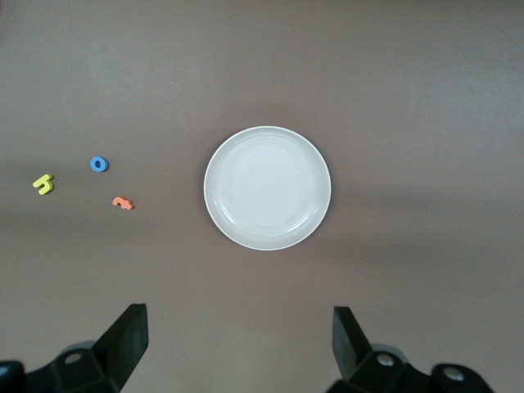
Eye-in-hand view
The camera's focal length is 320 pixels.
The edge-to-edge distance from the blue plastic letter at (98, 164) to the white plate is 16 centimeters.
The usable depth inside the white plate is 2 centimeters.
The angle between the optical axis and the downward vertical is 13 deg.
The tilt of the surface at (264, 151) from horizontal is 4 deg.
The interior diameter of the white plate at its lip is 19 centimeters.
